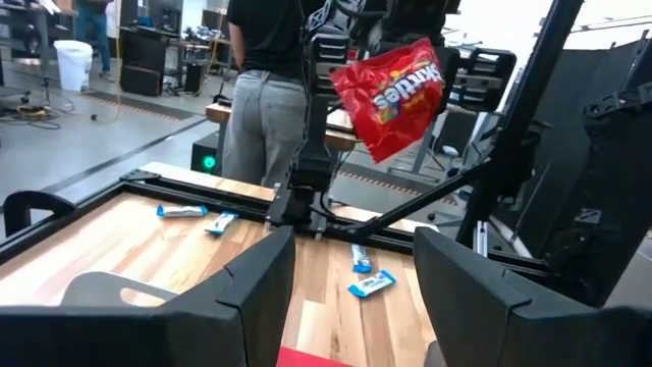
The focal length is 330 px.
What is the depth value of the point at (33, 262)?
1.5 ft
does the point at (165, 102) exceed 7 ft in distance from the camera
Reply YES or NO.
YES
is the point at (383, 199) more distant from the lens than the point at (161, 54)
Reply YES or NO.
NO
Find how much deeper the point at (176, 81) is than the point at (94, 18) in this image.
2.8 ft
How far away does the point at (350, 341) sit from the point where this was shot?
1.5 ft
